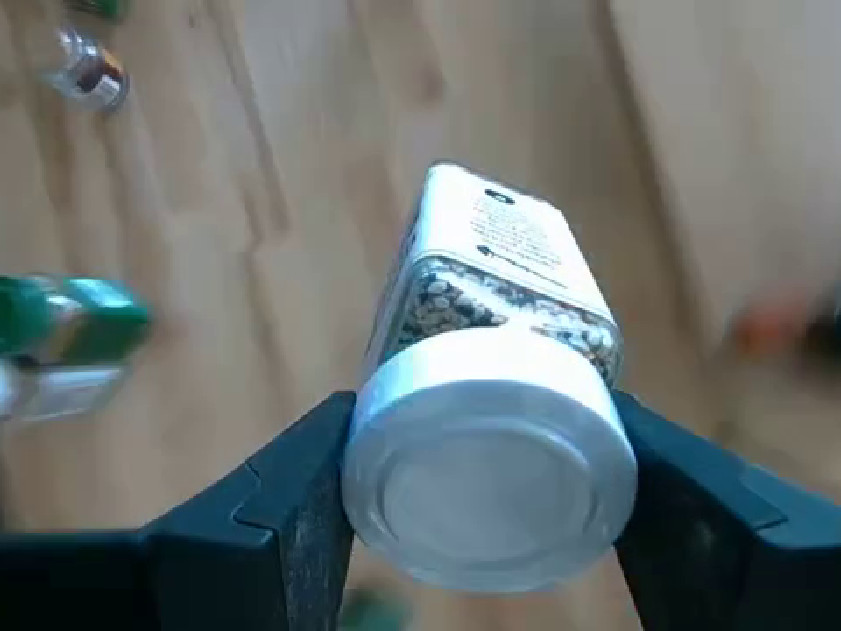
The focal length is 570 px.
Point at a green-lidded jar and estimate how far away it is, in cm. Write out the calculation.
Pixel: (46, 318)
Endpoints: (58, 277), (58, 363)
Size in the image = 363 − 277 = 86 px
Actual size ≈ 5.2 cm
Depth = focal length × actual size / size in the image = 570 × 5.2 / 86 = 34.5 cm
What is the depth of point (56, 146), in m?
0.431
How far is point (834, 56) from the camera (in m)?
0.314
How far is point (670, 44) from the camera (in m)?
0.327
